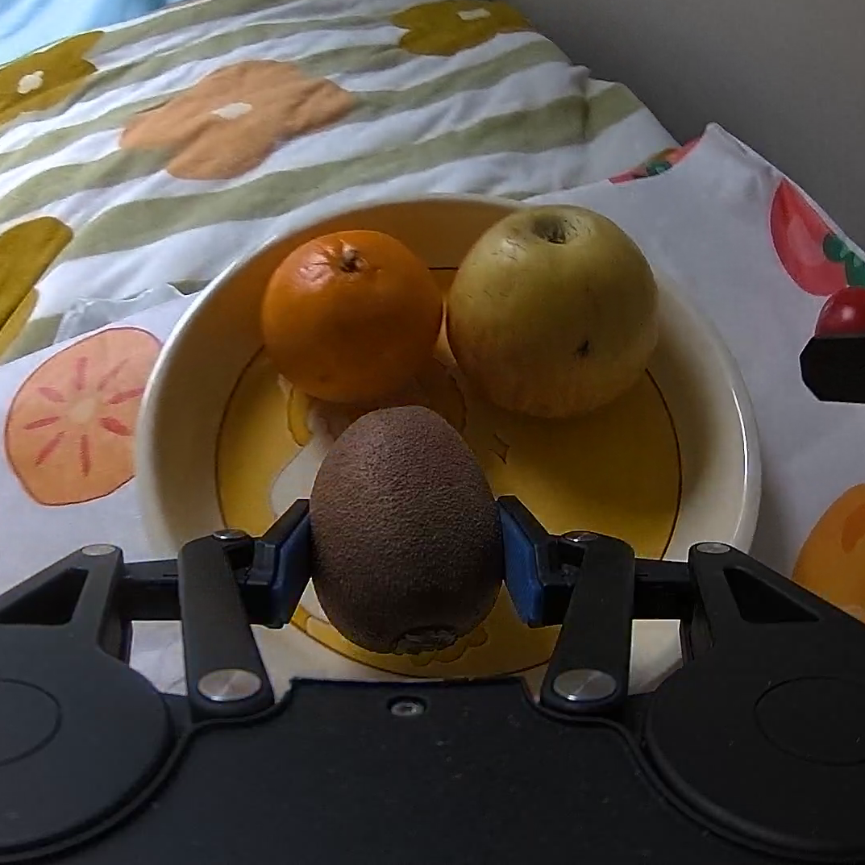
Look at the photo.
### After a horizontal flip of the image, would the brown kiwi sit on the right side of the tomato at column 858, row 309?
yes

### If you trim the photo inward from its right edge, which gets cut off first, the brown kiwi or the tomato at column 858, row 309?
the tomato

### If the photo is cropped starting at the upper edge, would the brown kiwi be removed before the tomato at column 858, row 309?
no

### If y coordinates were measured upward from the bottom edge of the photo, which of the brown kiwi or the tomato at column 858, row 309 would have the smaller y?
the brown kiwi

